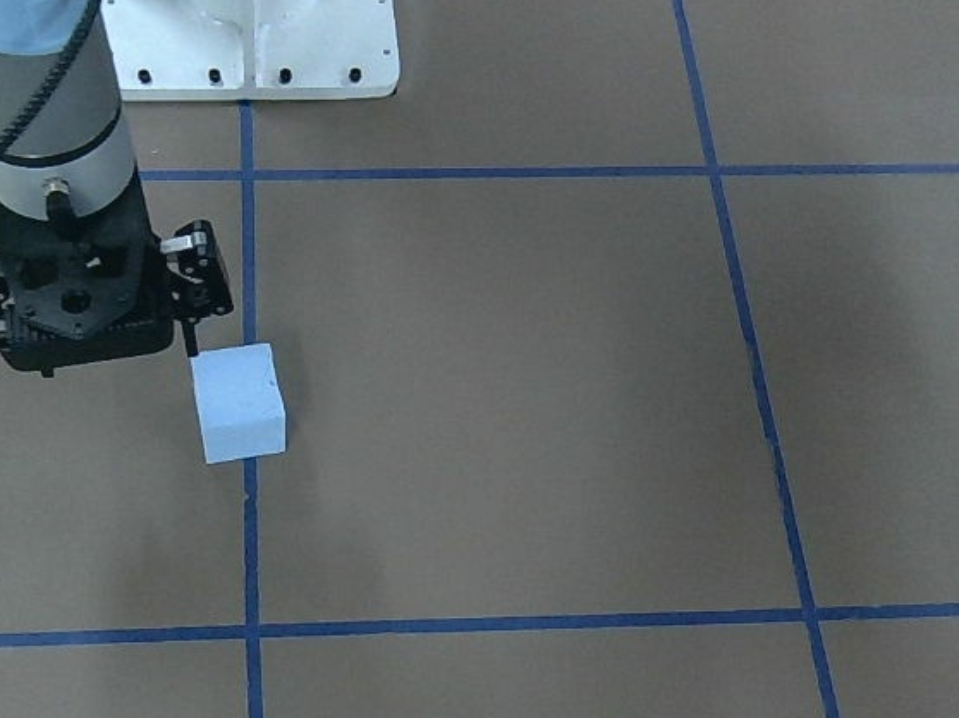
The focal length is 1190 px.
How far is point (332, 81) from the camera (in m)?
1.028
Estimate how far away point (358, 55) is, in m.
1.038
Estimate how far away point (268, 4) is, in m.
1.018
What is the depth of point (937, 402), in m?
0.937
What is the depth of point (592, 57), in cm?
106.6
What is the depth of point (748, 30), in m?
1.086
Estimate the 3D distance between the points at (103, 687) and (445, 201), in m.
0.489
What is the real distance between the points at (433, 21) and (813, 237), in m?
0.385
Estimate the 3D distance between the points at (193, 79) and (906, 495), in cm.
66.8
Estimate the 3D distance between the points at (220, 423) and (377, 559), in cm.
14.8
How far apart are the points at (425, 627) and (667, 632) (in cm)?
17.3
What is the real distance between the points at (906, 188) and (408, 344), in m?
0.464
